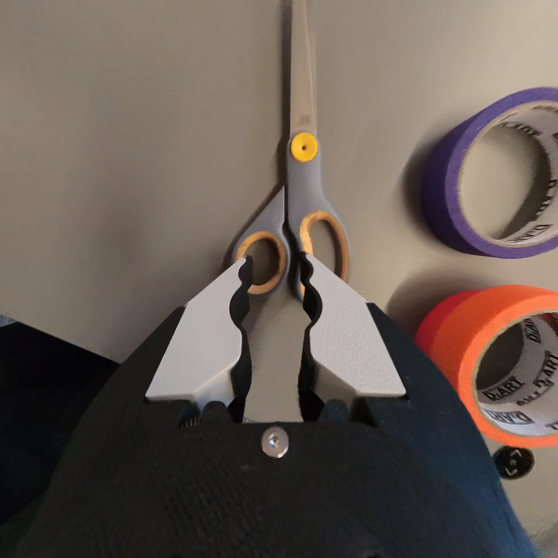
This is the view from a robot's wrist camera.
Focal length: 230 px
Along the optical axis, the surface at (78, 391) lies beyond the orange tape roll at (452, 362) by 0.14 m.
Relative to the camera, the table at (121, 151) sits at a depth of 0.16 m.
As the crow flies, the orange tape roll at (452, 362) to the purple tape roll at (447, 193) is 0.10 m.
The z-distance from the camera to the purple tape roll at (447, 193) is 0.14 m.
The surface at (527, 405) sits 0.16 m from the camera.
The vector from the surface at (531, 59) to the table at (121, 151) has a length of 0.27 m.
